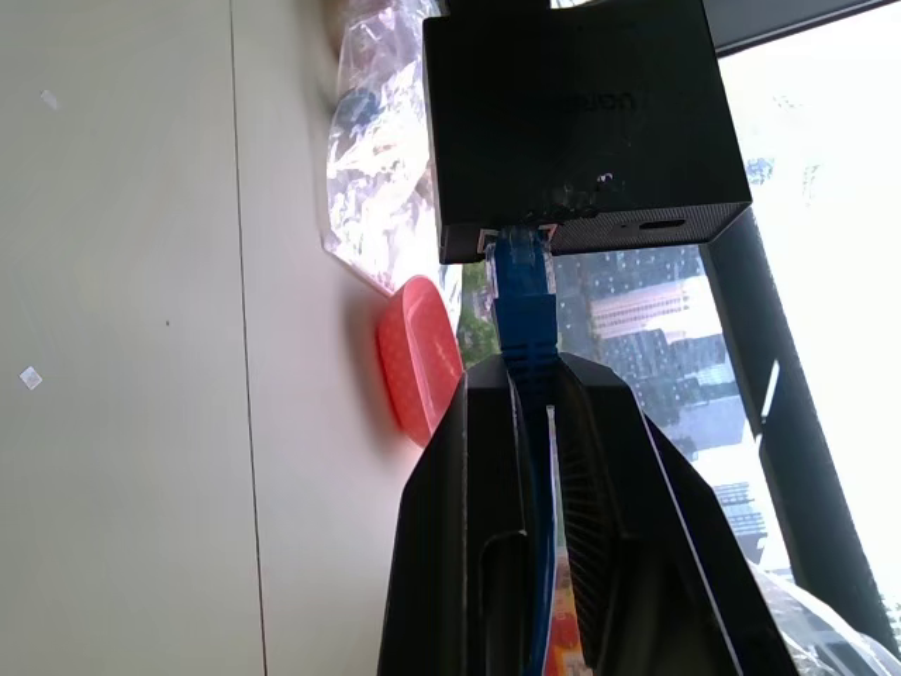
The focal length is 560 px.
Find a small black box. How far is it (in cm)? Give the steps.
Location: (580, 120)
Edge pixels: (433, 140), (730, 115)
Apparent size = √((730 − 433)² + (140 − 115)²) = 298 px
True size ≈ 5.4 cm
Distance = focal length × true size ÷ apparent size = 560 × 5.4 ÷ 298 = 10.1 cm
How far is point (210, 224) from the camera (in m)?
0.285
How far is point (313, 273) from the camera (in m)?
0.396
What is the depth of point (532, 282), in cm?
9.7
